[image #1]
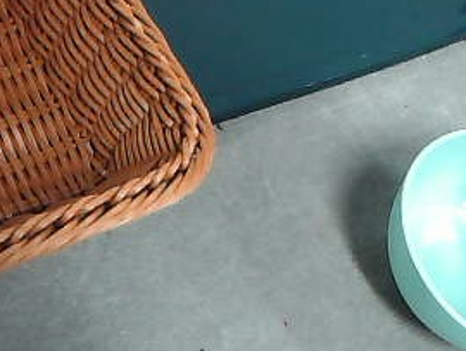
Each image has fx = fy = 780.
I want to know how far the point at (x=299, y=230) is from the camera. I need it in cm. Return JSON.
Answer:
{"value_cm": 40.2}
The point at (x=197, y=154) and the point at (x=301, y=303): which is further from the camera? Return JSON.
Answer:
{"value": "point at (x=301, y=303)"}
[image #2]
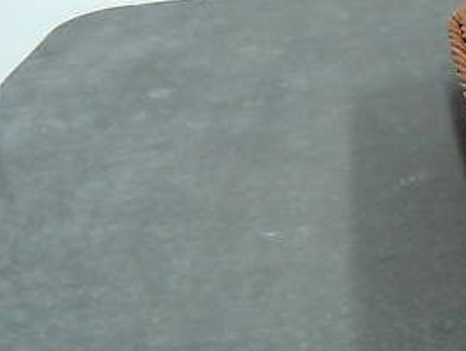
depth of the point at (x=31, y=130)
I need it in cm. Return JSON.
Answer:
{"value_cm": 53.7}
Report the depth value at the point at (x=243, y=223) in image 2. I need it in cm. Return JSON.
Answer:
{"value_cm": 38.9}
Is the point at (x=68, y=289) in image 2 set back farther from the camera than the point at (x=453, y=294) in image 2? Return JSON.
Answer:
{"value": true}
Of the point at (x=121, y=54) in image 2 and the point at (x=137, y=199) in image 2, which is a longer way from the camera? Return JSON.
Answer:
{"value": "point at (x=121, y=54) in image 2"}
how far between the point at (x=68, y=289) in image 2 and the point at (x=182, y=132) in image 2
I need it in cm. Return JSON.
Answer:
{"value_cm": 15.5}
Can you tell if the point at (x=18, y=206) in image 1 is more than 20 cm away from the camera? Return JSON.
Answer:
{"value": true}
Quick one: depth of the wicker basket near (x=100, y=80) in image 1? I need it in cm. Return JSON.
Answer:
{"value_cm": 37.0}
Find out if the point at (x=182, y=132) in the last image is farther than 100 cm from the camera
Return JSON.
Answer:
{"value": false}
